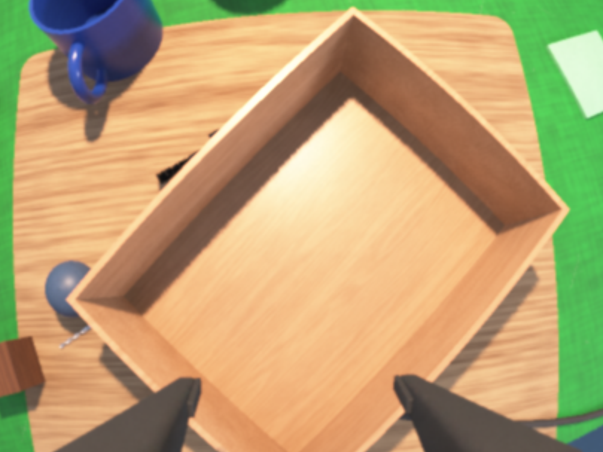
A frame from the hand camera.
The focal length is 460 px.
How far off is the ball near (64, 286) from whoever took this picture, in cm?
28.7 cm.

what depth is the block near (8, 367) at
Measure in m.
0.280 m.

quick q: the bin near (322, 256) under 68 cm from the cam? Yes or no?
Yes.

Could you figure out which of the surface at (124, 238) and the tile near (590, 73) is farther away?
The tile near (590, 73).

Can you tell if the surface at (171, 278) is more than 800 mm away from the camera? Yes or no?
No.

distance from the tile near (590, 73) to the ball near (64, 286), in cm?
48.5 cm.

